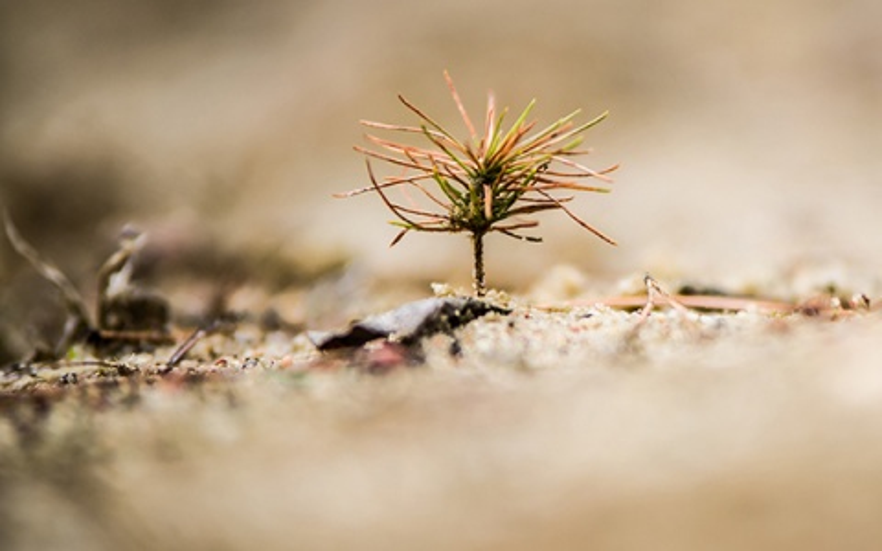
Operator: How wide is the young conifer sprout, for grasping purposes, in meters? No need to be exact.
Robot: 0.05
Operator: What's the physical length of the fallen debris @ (x=407, y=322), in meters? No need to be exact.
Robot: 0.03
Operator: Find the distance between the fallen debris @ (x=407, y=322) and the camera. (Unit: meters) No need to be exact.
Robot: 0.21
Operator: Tell me the distance between the camera and the thin stem @ (x=478, y=265). (Unit: meters) No need to be exact.
Robot: 0.24
Operator: In this picture, how far from the camera is the young conifer sprout, in meters? No need to be exact.
Robot: 0.23
